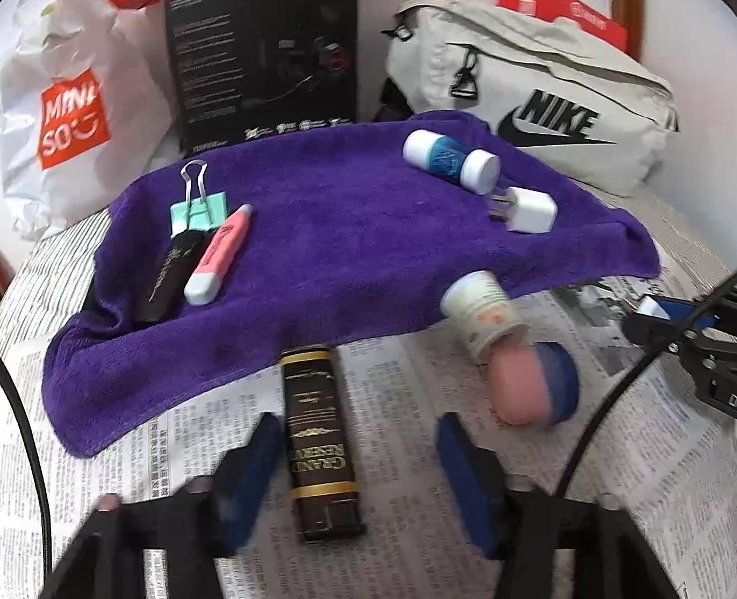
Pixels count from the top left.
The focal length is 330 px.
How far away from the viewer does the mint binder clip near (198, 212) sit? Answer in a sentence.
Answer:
The scene depth at the mint binder clip near (198, 212) is 0.203 m.
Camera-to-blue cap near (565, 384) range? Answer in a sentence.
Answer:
The distance from the camera to the blue cap near (565, 384) comes out to 0.112 m.
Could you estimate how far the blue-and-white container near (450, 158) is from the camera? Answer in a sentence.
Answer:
The camera sees the blue-and-white container near (450, 158) at a depth of 0.239 m.
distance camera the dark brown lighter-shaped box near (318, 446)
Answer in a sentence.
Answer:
The z-distance from the camera to the dark brown lighter-shaped box near (318, 446) is 0.104 m.
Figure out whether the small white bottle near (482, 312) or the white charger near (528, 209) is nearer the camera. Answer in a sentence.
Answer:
Out of the white charger near (528, 209) and the small white bottle near (482, 312), closest to the camera is the small white bottle.
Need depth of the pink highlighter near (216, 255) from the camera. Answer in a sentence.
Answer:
Measured from the camera, the pink highlighter near (216, 255) is 0.170 m away.
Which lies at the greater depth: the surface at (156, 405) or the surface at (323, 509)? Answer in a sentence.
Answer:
Ranking the surface at (156, 405) and the surface at (323, 509) by depth, the farther comes out as the surface at (156, 405).
